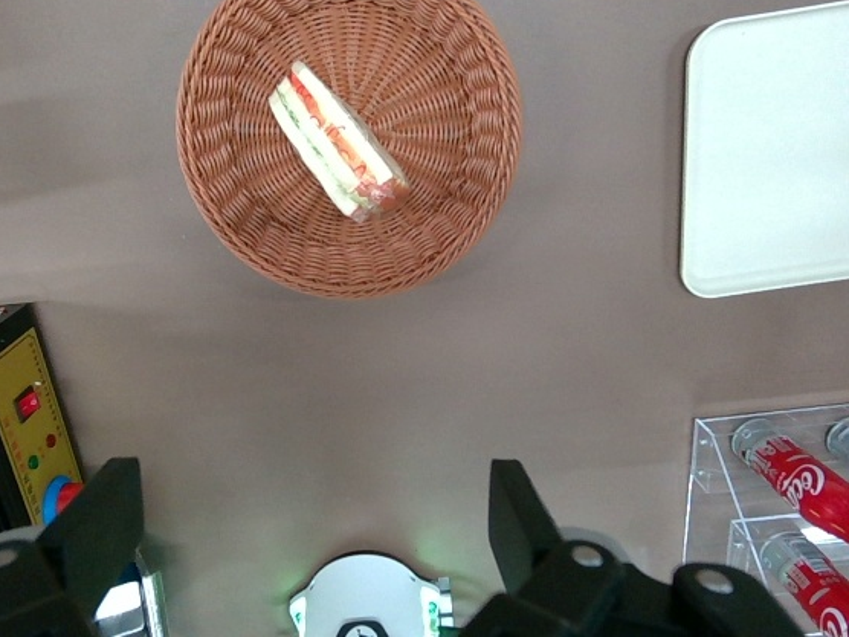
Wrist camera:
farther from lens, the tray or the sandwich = the tray
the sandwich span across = 5.4 centimeters
